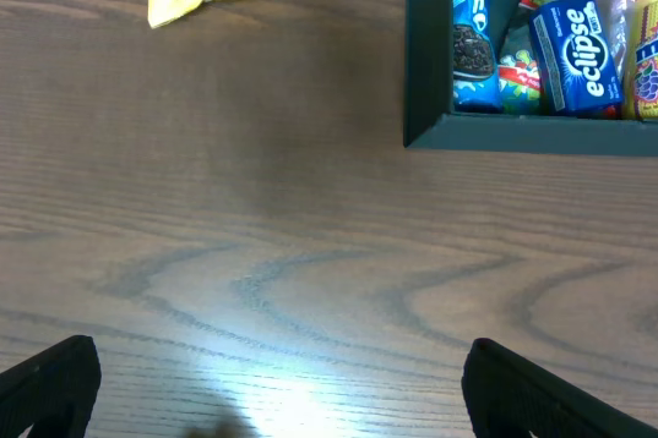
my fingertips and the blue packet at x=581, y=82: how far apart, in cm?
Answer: Approximately 28.6 centimetres.
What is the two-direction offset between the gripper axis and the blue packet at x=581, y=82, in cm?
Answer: 20.0 centimetres right and 3.9 centimetres up.
